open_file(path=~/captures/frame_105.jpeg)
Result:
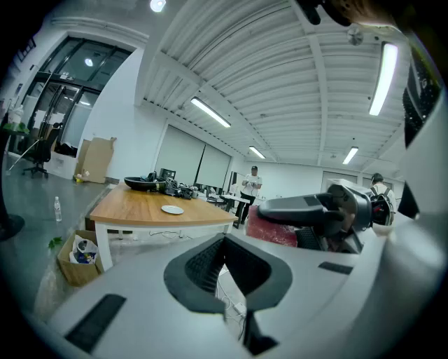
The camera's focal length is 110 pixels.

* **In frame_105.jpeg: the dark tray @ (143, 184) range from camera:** 0.89 meters.
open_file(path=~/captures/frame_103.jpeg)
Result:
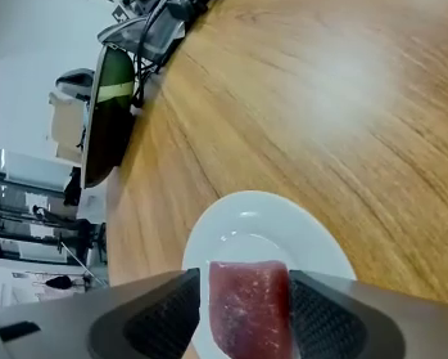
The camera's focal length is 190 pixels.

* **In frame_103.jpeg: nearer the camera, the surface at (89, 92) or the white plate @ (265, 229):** The white plate @ (265, 229).
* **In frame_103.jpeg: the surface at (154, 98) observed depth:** 0.41 meters.
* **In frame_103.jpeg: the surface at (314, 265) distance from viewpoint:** 0.09 meters.
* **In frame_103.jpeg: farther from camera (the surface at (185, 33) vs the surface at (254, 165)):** The surface at (185, 33).
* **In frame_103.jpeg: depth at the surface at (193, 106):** 0.25 meters.
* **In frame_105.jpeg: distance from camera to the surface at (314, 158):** 3.53 meters.
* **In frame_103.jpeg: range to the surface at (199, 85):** 0.25 meters.
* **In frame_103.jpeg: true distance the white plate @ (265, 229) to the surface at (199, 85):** 0.22 meters.
